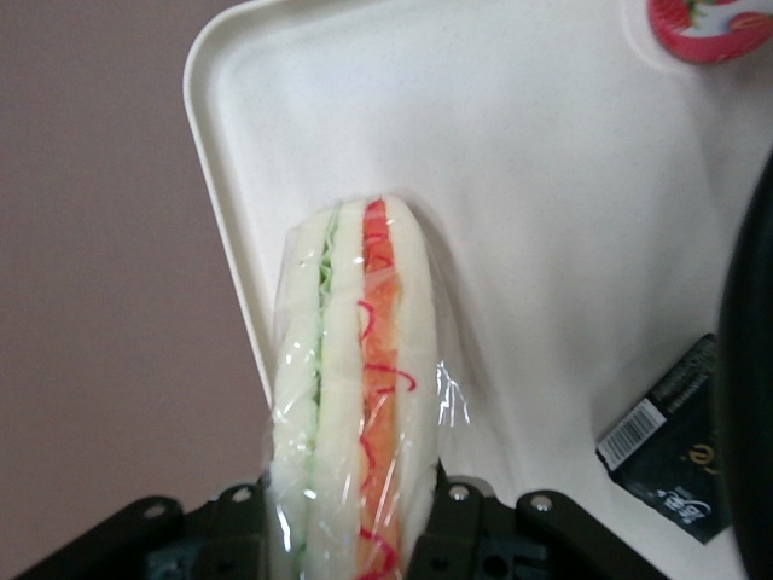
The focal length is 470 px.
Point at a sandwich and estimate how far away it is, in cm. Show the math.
Pixel: (349, 411)
Opposite edges: (274, 386), (437, 390)
Size in pixels = sqrt((437 - 274)^2 + (390 - 386)^2) = 163 px
Actual size: about 4.9 cm
Distance from the camera = focal length * actual size / size in pixels = 470 * 4.9 / 163 = 14.1 cm
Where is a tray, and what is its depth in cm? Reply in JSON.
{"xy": [544, 204], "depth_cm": 20.1}
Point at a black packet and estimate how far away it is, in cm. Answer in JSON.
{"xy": [663, 441], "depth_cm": 18.9}
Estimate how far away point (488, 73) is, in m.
0.192
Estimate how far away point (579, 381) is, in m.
0.215
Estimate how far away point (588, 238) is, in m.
0.201
